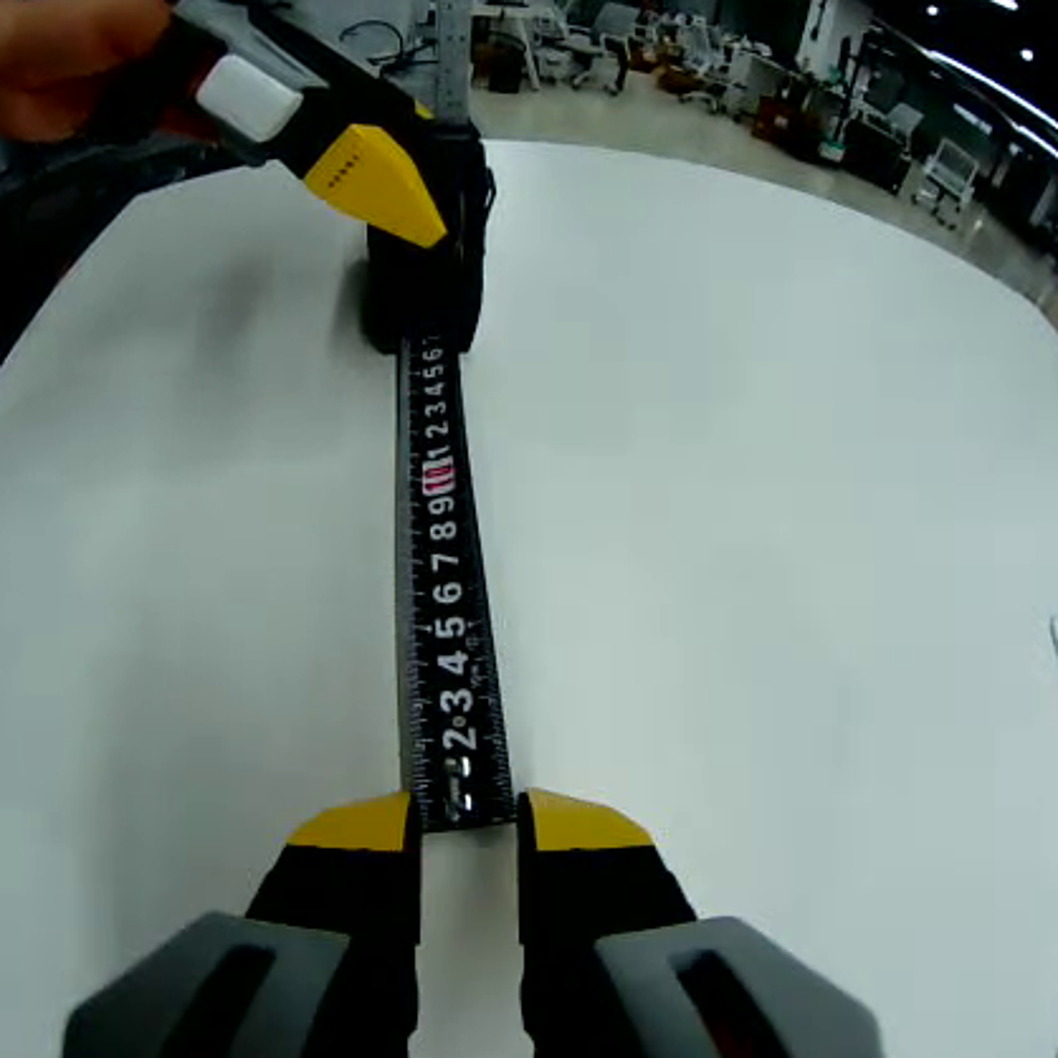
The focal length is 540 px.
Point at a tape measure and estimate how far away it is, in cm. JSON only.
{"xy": [459, 778], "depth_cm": 11.5}
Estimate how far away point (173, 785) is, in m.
0.124
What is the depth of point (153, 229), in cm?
28.8
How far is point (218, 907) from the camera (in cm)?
10.9
